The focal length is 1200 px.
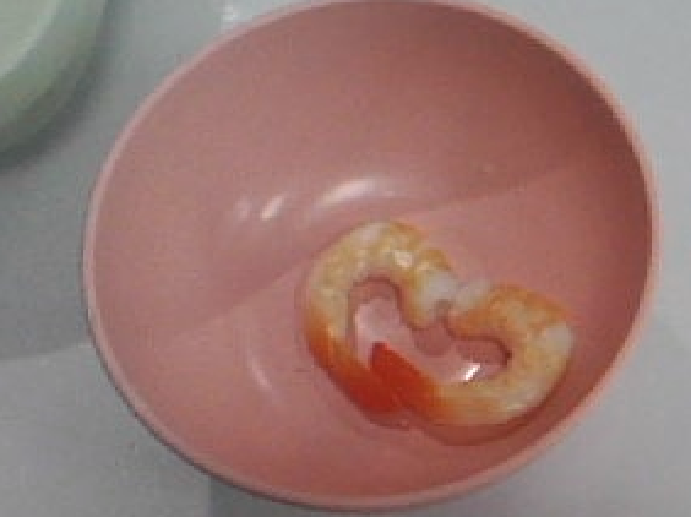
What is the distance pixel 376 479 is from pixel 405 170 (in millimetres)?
87

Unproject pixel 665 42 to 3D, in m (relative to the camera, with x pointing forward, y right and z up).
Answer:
(0.364, 0.098, 0.066)

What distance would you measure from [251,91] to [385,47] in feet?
0.120

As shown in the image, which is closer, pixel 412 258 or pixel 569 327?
pixel 569 327

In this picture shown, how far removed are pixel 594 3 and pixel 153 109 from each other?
14.9 cm

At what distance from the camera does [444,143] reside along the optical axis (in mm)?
332

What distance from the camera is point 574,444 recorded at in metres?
0.314

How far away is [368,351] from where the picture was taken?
32.4 centimetres

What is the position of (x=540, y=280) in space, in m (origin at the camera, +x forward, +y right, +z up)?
(0.317, 0.052, -0.006)

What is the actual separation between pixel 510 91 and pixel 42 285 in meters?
0.144

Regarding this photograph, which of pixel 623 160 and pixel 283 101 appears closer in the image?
pixel 623 160

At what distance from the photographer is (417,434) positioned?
1.020ft

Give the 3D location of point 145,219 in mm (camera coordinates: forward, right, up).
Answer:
(307, -49, 9)

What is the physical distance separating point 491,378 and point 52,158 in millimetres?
153

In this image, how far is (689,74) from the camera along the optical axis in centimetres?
35.8

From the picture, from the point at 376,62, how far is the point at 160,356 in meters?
0.095

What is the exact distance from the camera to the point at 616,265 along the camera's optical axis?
29.2 cm

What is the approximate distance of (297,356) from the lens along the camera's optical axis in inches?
12.85

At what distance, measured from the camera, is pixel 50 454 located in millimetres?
334

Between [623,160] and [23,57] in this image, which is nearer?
[623,160]

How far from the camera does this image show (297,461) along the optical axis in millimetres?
305
